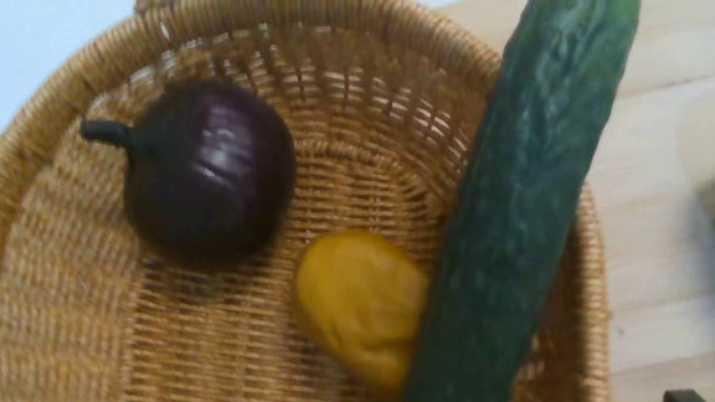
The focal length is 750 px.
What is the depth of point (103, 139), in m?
0.305
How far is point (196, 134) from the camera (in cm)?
30.0
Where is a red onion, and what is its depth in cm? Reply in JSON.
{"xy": [206, 168], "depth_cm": 29.9}
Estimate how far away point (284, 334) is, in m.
0.348
